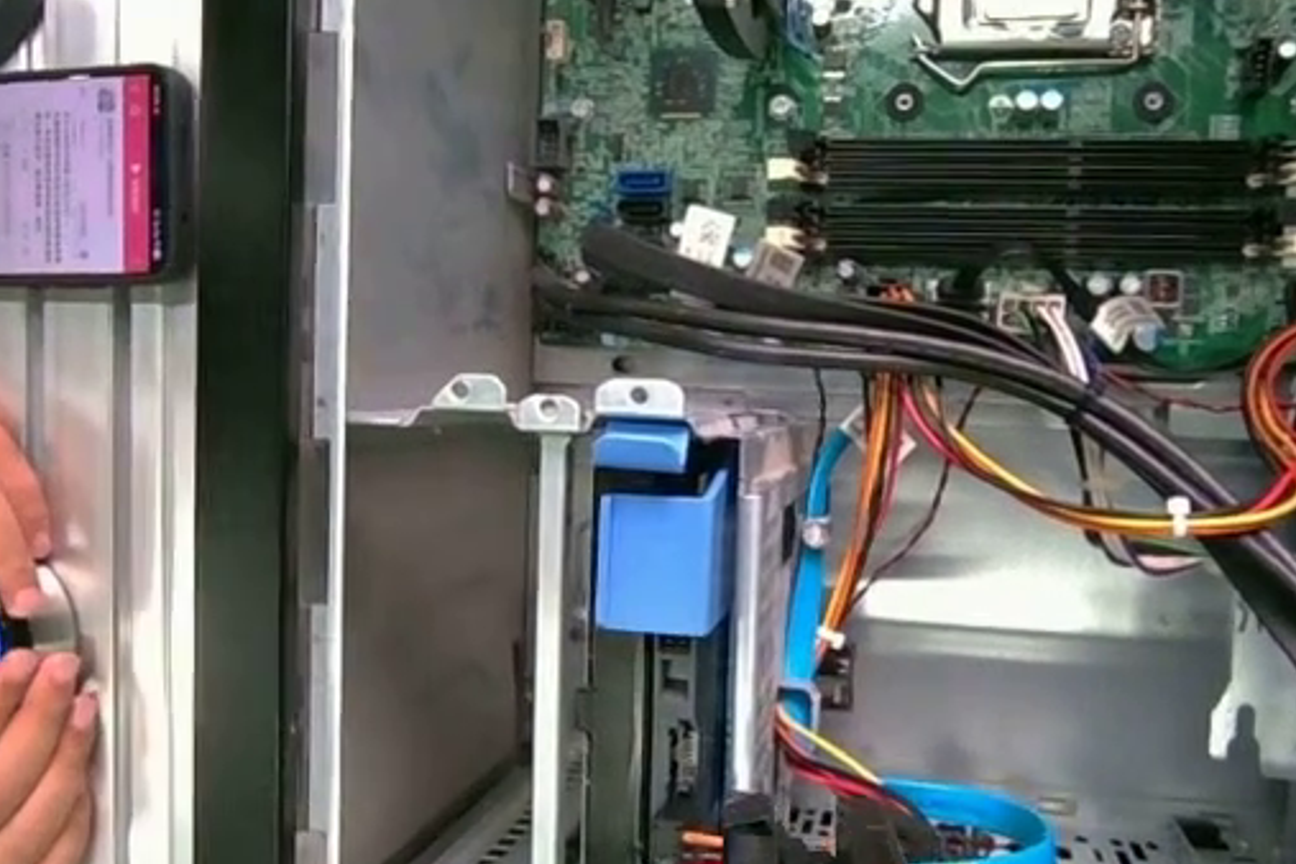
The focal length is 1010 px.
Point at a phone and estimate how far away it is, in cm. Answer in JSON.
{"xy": [60, 172], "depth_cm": 37.8}
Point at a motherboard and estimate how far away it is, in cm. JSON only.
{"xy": [985, 62], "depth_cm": 31.2}
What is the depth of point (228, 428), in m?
0.187
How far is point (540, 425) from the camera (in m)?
0.195
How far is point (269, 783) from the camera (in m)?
0.189
